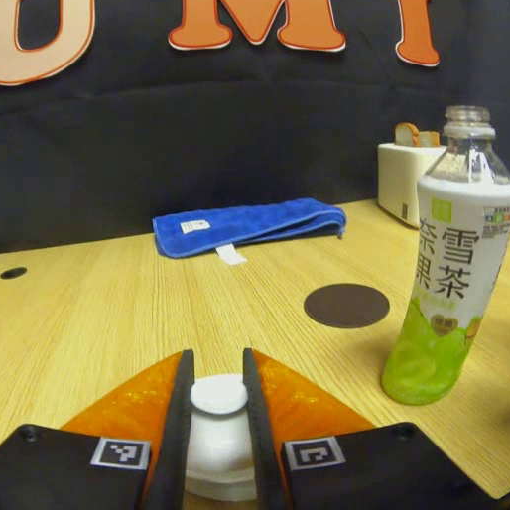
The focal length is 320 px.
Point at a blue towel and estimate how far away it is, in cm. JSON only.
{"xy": [241, 224], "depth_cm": 60.3}
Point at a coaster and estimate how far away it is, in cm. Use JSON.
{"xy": [343, 304], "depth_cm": 33.2}
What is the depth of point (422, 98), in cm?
55.8
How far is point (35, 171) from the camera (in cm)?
58.6
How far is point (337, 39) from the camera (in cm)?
53.3
